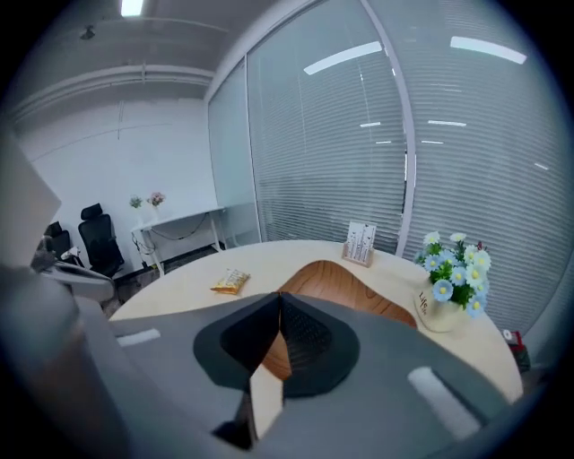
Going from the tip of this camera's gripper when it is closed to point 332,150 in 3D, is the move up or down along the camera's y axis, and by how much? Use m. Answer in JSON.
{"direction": "up", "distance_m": 0.452}

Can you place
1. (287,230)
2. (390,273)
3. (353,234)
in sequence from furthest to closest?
(287,230)
(353,234)
(390,273)

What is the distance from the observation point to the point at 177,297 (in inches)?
12.00

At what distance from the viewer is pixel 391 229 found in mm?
528

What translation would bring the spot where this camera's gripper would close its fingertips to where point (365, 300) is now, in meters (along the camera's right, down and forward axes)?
(0.164, 0.091, 0.116)

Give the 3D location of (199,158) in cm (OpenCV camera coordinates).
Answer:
(-122.9, -99.6, 163.4)

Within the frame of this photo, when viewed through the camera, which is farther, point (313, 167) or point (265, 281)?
point (313, 167)

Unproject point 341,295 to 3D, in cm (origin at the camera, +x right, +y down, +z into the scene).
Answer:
(12.0, 14.5, 25.9)

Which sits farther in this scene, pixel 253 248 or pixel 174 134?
pixel 174 134

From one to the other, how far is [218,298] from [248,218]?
3.605ft

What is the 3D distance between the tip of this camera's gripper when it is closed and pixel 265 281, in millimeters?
294

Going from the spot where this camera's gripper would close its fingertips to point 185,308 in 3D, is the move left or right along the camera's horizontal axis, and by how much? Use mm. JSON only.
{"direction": "left", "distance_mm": 250}

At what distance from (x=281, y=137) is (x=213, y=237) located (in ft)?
6.064

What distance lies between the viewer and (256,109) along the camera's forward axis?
87.7 cm

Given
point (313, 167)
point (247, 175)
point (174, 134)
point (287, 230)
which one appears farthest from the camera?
point (174, 134)

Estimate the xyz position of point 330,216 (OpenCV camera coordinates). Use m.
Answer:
(0.256, -0.061, 0.740)

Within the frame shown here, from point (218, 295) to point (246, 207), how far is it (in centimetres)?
110.7

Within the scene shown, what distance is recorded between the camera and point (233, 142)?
3.931 ft

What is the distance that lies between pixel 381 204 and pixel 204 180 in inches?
82.84

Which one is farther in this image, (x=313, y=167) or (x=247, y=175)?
(x=247, y=175)

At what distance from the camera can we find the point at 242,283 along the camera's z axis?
1.180ft

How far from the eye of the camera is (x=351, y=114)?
19.37 inches

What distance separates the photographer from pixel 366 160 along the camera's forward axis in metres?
0.525

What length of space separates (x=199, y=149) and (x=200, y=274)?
199.1 cm

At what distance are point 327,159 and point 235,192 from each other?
1086mm

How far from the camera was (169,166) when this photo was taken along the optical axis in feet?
4.606

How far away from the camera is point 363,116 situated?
461mm
